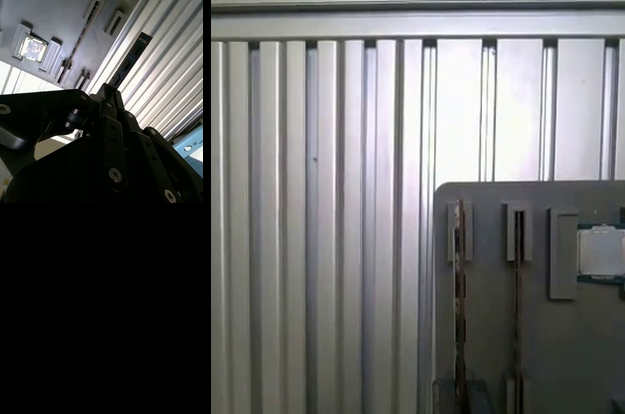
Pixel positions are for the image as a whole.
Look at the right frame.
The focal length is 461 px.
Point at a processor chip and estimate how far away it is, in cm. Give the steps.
Position in the image: (602, 253)
Opposite edges: (605, 224), (605, 282)
Span in the image = 282 - 224 = 58 px
Real span ≈ 3.6 cm
Distance = focal length * real span / span in the image = 461 * 3.6 / 58 = 28.6 cm
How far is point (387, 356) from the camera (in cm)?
31.4
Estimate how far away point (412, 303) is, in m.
0.31
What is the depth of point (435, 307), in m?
0.31
